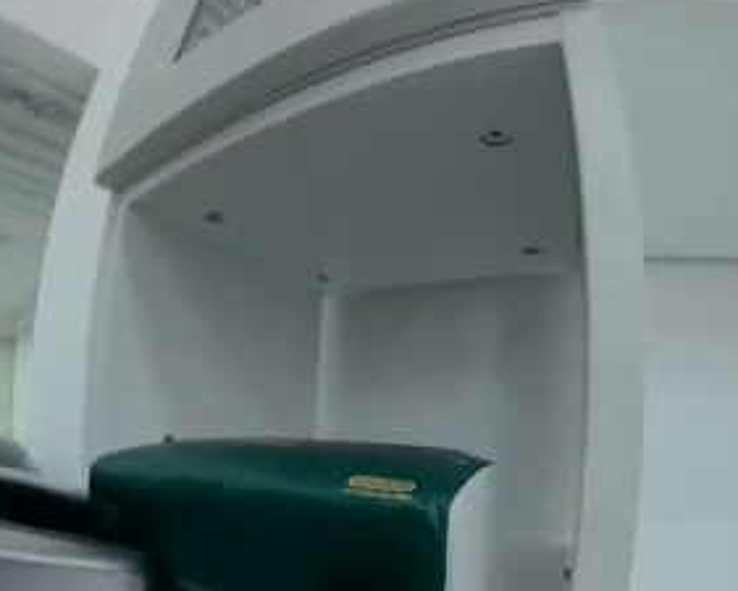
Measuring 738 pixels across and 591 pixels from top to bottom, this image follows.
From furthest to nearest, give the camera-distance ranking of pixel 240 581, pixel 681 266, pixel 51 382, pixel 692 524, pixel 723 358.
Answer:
pixel 51 382
pixel 681 266
pixel 723 358
pixel 692 524
pixel 240 581

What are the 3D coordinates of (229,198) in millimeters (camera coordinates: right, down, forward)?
(-88, -64, 258)

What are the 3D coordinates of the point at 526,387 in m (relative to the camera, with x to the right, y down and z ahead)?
(0.139, 0.076, 0.328)

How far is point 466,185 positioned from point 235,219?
0.514ft

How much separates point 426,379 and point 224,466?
0.289 m

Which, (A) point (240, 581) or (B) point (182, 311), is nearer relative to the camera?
(A) point (240, 581)

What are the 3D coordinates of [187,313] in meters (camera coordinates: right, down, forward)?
(-0.134, 0.009, 0.287)

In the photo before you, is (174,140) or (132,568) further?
(174,140)

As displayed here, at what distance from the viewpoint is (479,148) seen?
0.659 feet

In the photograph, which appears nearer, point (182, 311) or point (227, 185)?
point (227, 185)

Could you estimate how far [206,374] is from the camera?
292mm

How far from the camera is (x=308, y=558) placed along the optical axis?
0.086 meters

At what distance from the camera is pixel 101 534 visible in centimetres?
12.7

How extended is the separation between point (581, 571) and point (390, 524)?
0.054 m

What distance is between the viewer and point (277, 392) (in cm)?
35.9

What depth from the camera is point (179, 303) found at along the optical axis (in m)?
0.283

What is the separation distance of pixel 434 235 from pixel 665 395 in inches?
8.93

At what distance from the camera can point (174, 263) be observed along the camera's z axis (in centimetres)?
28.4

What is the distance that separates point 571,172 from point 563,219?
2.11 inches

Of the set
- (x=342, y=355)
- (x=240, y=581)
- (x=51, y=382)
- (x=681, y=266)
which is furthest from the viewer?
(x=51, y=382)

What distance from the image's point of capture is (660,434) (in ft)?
0.860

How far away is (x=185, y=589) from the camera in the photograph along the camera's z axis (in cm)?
10.0

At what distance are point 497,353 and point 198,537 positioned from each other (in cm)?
30.2
